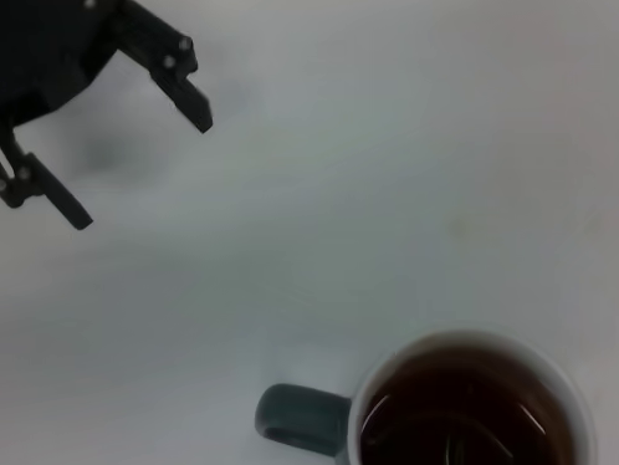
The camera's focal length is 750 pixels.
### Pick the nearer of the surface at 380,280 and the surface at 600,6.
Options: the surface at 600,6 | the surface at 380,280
the surface at 380,280

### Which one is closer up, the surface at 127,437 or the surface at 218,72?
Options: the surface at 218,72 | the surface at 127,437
the surface at 127,437

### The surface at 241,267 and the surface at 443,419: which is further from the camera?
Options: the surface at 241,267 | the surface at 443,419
the surface at 241,267

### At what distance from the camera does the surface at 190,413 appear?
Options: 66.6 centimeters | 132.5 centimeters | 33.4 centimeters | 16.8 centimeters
33.4 centimeters

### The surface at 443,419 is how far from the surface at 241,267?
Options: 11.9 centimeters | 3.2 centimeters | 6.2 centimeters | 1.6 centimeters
11.9 centimeters

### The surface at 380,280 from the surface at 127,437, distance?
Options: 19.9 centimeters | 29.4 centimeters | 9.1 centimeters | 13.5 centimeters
13.5 centimeters

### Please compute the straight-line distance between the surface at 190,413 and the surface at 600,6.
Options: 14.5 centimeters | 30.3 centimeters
30.3 centimeters

